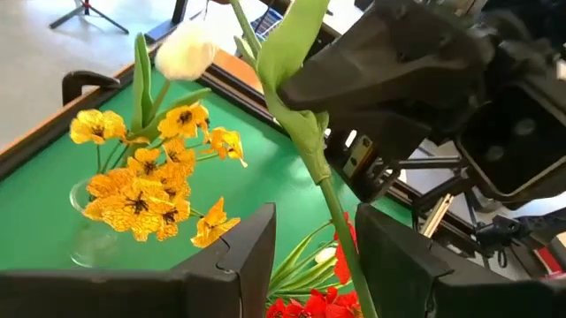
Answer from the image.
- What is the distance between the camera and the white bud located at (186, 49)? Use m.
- 0.186m
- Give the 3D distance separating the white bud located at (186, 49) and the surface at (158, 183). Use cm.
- 8.9cm
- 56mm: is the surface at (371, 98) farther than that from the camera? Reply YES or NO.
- YES
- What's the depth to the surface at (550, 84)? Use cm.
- 12.6cm
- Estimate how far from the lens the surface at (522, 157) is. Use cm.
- 13.3cm
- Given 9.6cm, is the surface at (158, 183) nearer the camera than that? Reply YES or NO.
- NO
